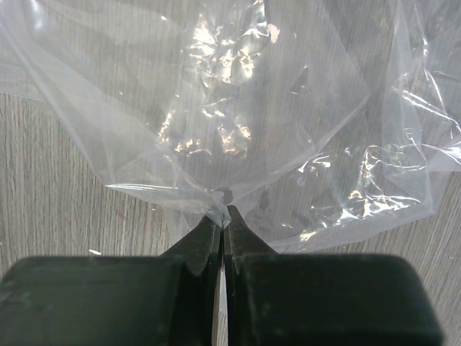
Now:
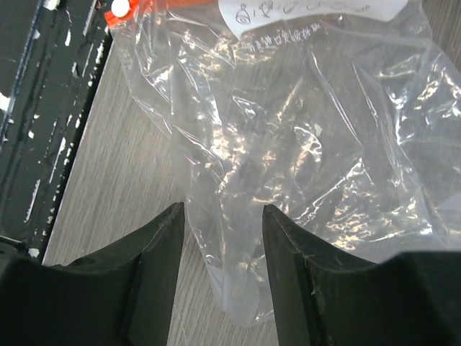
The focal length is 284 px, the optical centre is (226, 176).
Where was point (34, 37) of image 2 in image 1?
out of view
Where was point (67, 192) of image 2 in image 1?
out of view
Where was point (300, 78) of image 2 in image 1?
out of view
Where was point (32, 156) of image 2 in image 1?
out of view
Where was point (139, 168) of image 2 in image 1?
[36, 130]
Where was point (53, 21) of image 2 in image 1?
out of view
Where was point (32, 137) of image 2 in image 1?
out of view
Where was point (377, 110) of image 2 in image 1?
out of view
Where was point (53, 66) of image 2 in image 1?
out of view
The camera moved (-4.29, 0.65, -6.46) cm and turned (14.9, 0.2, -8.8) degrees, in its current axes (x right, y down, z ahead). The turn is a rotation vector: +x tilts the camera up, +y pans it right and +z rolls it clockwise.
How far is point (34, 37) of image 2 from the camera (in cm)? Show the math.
Same point in image 1: out of view, so can't triangulate
Depth by eye ≈ 24.0 cm
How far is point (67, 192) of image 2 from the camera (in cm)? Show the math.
Same point in image 1: out of view, so can't triangulate
Depth by eye ≈ 24.4 cm
